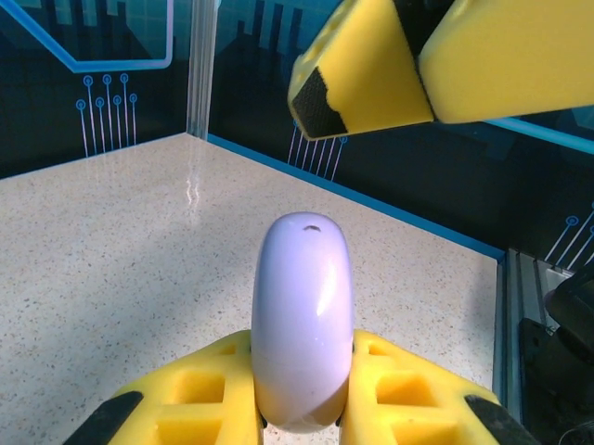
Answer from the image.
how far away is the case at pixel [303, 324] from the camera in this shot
Maybe 6.2cm.
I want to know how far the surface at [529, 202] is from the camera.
The surface at [529, 202] sits about 62.2cm away.
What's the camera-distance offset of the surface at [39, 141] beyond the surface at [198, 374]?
Approximately 52.0cm.
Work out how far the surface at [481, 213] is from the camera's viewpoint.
I'd say 66.7cm.
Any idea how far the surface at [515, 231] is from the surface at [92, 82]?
I get 80.0cm.
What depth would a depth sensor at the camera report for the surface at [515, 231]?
Estimated at 65.0cm.
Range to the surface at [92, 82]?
It's about 62.7cm away.
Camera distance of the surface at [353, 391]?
The surface at [353, 391] sits about 6.2cm away.
